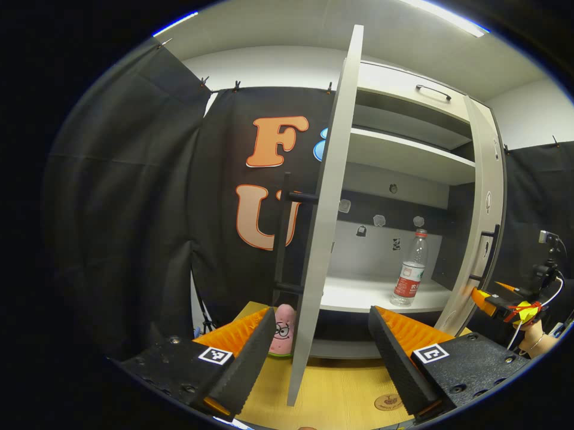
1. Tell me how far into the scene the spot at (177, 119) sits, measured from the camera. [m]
0.725 m.
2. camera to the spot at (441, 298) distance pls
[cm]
38.3 cm.
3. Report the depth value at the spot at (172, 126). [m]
0.707 m.
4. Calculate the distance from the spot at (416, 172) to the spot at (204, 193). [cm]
95.5 cm.
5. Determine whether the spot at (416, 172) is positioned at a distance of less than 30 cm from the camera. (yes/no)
No.
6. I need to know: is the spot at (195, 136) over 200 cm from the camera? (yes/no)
No.
